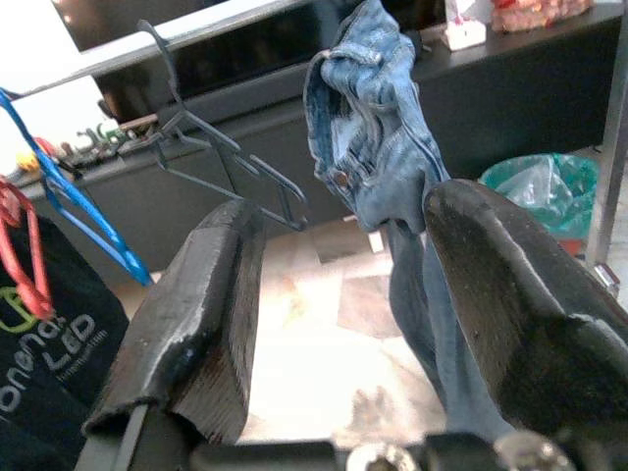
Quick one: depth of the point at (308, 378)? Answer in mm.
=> 1038 millimeters.
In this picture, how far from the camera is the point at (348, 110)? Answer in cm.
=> 60.0 centimeters.
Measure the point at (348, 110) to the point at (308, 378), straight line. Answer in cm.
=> 73.0 centimeters.
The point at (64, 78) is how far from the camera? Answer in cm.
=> 39.6 centimeters.
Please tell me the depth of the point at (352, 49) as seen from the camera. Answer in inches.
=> 14.1 inches.
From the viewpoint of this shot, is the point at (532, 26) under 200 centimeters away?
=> Yep.
